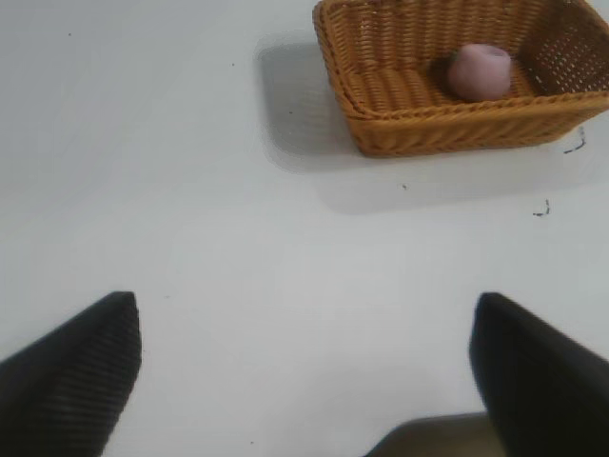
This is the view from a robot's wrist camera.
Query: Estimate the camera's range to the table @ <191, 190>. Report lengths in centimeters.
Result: 41.4 centimeters
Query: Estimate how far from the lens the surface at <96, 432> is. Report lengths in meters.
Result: 0.102 meters
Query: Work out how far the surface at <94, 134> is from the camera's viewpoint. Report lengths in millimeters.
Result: 449 millimeters
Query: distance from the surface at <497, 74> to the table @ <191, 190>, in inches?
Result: 11.6 inches
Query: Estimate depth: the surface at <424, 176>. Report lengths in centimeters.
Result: 42.7 centimeters
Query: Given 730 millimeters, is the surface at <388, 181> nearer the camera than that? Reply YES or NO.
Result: YES
